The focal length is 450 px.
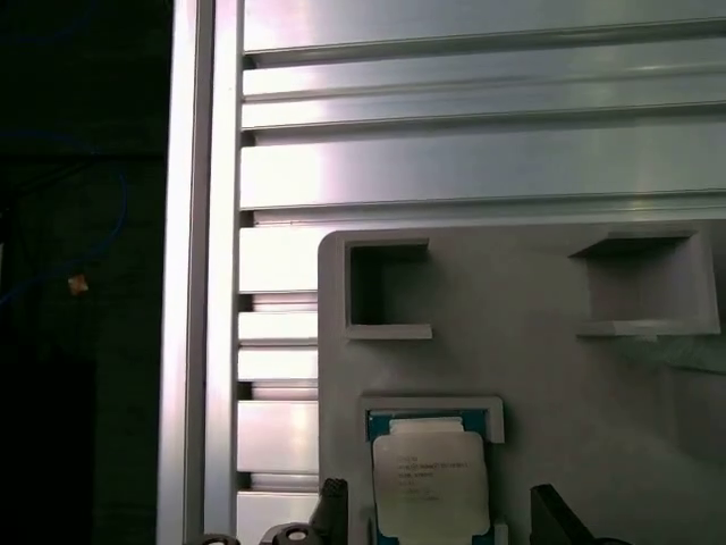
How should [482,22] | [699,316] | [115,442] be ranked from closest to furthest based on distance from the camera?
[699,316]
[482,22]
[115,442]

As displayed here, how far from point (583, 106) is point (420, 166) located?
79mm

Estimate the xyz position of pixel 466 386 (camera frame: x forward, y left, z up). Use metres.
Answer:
(0.192, -0.044, -0.046)

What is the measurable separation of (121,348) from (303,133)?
106.9cm

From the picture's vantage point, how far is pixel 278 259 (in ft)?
0.66

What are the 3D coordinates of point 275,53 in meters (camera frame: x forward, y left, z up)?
(0.211, 0.042, 0.106)

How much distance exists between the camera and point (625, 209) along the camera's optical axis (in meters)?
0.20

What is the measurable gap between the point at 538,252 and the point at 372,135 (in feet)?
0.29

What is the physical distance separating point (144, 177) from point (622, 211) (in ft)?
3.76

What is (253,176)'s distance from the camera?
20.3cm

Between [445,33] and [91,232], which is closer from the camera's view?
[445,33]

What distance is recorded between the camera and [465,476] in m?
0.18

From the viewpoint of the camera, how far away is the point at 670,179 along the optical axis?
198mm

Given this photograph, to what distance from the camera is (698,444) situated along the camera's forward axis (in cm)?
19.0

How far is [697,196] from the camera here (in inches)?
7.71

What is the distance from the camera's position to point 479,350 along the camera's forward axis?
19.3cm

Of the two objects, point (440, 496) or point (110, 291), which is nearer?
point (440, 496)

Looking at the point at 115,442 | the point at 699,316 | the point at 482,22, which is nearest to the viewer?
the point at 699,316

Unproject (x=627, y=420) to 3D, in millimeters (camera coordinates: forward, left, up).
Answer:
(191, -113, -61)

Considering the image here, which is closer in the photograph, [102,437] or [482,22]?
[482,22]

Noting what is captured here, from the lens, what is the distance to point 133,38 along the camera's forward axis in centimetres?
115.3

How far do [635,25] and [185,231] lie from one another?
224mm

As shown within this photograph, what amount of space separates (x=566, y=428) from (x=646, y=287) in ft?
0.23
